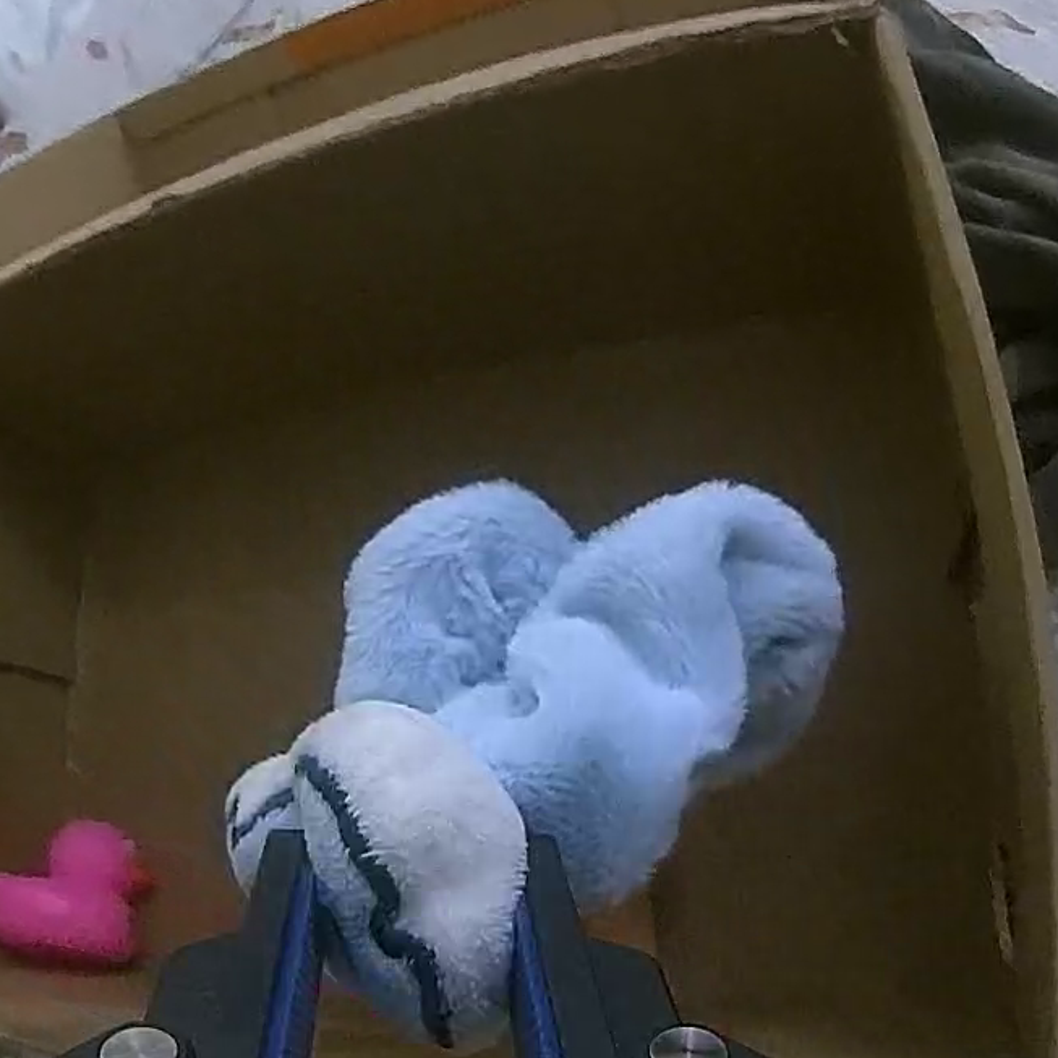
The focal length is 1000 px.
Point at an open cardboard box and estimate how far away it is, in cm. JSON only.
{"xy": [422, 334], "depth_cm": 26.5}
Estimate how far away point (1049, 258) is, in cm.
19.3
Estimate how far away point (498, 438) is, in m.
0.275
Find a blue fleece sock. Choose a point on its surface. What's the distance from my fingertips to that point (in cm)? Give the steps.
Where the fingertips would meet: at (422, 889), depth ≈ 12.9 cm
Blue fleece sock: at (582, 656), depth ≈ 14.0 cm
Forward = object depth - fingertip depth = 14.0 - 12.9 = 1.1 cm
Right of the fingertips ≈ 2.3 cm
Down from the fingertips ≈ -3.1 cm
Distance = √(forward² + right² + down²) = √(1.1² + 2.3² + (-3.1)²) = 4.0 cm
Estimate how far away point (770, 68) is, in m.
0.159
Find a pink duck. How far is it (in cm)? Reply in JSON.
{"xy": [70, 895], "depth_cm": 26.7}
